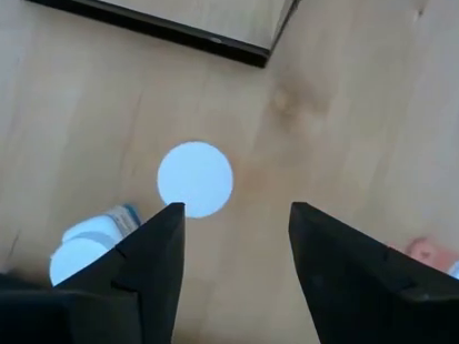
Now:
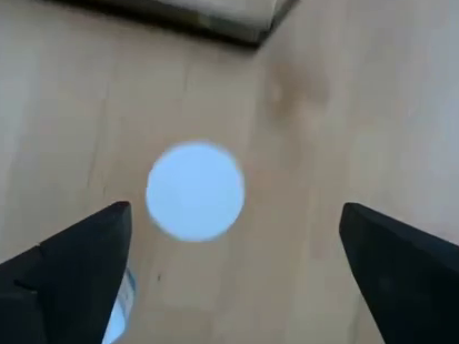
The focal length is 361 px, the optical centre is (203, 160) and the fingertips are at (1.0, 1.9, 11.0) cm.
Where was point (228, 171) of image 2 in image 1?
[221, 165]
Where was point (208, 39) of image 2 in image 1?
[222, 57]
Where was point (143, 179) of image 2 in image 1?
[162, 166]
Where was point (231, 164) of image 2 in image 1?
[225, 160]
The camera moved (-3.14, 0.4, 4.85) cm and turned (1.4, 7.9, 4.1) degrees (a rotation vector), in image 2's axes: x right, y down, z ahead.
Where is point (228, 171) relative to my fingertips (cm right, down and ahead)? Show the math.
Match in image 1: (221, 165)
Lens distortion: small
Corrected for the turn = (221, 165) rotated by (-1.4, -7.9, -4.1) degrees = (172, 174)
Shift in x = 172 − 228 = -56 px
Pixels from centre = 172 − 203 = -31 px
Depth = (focal length × move right − pixels from centre × move ahead) ÷ shift = (361 × (-3.14) − (-31) × 4.85) ÷ (-56) = (-1133.54 − (-150.35)) ÷ (-56) = -983.19 ÷ (-56) = 17.6 cm
Right of the camera = (x − centre x) × depth ÷ focal length = (228 − 203) × 17.6 ÷ 361 = 1.2 cm
Down from the camera = (y − centre y) × depth ÷ focal length = (171 − 160) × 17.6 ÷ 361 = 0.5 cm
Offset = (right, down, depth) − fingertips = (1.2, 0.5, 17.6) − (1.0, 1.9, 11.0) = (0.2, -1.4, 6.6) cm
If I closed now, would that point be between the fingertips? no
